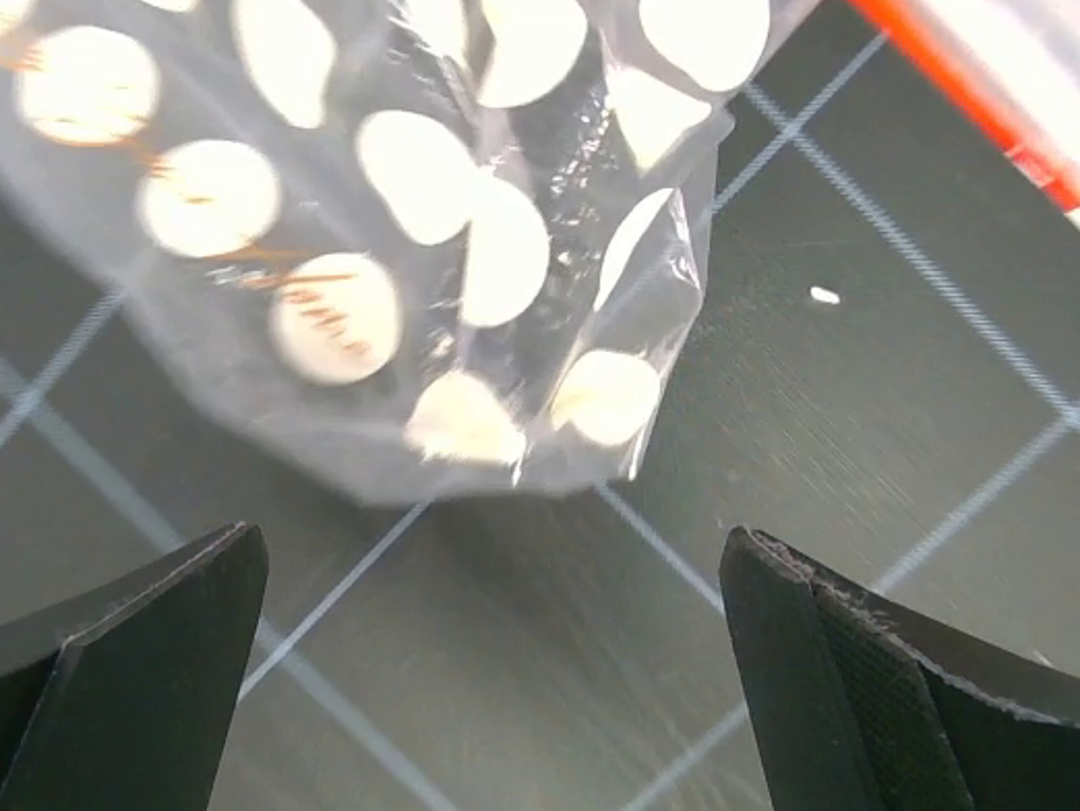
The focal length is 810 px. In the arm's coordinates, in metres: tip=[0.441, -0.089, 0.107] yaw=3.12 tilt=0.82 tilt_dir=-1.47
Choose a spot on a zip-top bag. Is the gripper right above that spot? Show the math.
Zip-top bag: at (358, 226)
Where the gripper would land: (532, 495)
Error right in the picture: about -0.043 m
Error up in the picture: about 0.071 m
Picture right, in the arm's axes = (cos(yaw), sin(yaw)) = (cos(3.12), sin(3.12)) = (-1.000, 0.022)
Picture up, in the arm's axes = (-sin(yaw), cos(yaw)) = (-0.022, -1.000)
Move = error right * picture right + error up * picture up = -0.043 * (-1.000, 0.022) + 0.071 * (-0.022, -1.000) = (0.041, -0.072) m
Target = tip + move = (0.441, -0.089) + (0.041, -0.072) = (0.482, -0.161) m
Length of the move = sqrt(0.041^2 + (-0.072)^2) = 0.083 m
Lined up (within 0.02 m)? 0.083 >= 0.02, so no
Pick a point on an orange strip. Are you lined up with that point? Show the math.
Orange strip: at (965, 71)
Where the gripper would land: (532, 495)
Error right in the picture: about 0.115 m
Error up in the picture: about 0.116 m
Picture right, in the arm's axes = (cos(yaw), sin(yaw)) = (cos(3.12), sin(3.12)) = (-1.000, 0.022)
Picture up, in the arm's axes = (-sin(yaw), cos(yaw)) = (-0.022, -1.000)
Move = error right * picture right + error up * picture up = 0.115 * (-1.000, 0.022) + 0.116 * (-0.022, -1.000) = (-0.118, -0.113) m
Target = tip + move = (0.441, -0.089) + (-0.118, -0.113) = (0.323, -0.202) m
Length of the move = sqrt((-0.118)^2 + (-0.113)^2) = 0.163 m
Lined up (within 0.02 m)? 0.163 >= 0.02, so no
